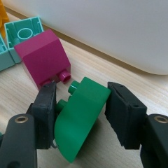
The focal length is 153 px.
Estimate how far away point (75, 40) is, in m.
0.15
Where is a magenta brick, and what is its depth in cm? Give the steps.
Location: (43, 59)
Edges: (33, 36), (55, 81)
Apparent size = √((55 − 33)² + (81 − 36)²) = 50 px
Real size ≈ 3.9 cm
Distance = focal length × real size ÷ apparent size = 153 × 3.9 ÷ 50 = 11.9 cm
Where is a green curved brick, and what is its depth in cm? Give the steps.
Location: (79, 118)
Edges: (58, 146), (93, 81)
Apparent size = √((93 − 58)² + (146 − 81)²) = 74 px
Real size ≈ 4.0 cm
Distance = focal length × real size ÷ apparent size = 153 × 4.0 ÷ 74 = 8.3 cm
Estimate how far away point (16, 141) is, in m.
0.05
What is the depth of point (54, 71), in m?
0.12
